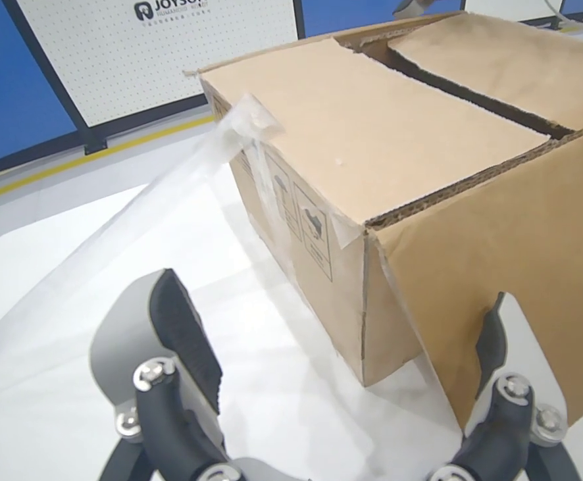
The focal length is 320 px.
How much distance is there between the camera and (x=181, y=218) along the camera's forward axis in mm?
419

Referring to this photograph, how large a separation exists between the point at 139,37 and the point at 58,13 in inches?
15.13

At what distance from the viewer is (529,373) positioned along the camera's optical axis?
0.077 metres

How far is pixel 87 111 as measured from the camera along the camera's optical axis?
81.24 inches

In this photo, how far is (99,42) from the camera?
6.267 feet

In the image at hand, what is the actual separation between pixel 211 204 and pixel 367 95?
27.9 centimetres

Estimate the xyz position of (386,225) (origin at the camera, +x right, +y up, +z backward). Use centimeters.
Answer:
(3.5, 0.6, -11.5)

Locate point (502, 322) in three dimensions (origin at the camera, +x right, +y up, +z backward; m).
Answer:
(0.072, -0.027, -0.096)

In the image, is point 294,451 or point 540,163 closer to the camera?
point 540,163

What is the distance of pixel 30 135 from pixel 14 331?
2.209 m

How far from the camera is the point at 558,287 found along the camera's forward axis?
12.9cm

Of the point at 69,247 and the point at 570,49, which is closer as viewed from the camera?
the point at 570,49

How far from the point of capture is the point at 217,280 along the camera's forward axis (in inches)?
13.14

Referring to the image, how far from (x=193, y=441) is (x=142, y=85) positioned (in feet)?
7.920

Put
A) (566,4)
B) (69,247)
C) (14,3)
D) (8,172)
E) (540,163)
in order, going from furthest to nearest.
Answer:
(566,4) → (8,172) → (14,3) → (69,247) → (540,163)

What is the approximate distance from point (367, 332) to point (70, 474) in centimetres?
24.2

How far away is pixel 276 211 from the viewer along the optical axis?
229 millimetres

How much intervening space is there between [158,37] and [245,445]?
2.327 meters

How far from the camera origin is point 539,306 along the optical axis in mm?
126

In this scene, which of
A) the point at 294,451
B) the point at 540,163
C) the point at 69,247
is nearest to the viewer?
the point at 540,163

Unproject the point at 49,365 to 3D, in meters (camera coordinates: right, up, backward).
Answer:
(-0.220, -0.112, -0.292)

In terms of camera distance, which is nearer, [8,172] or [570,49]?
[570,49]

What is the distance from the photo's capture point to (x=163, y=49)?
2.039 metres
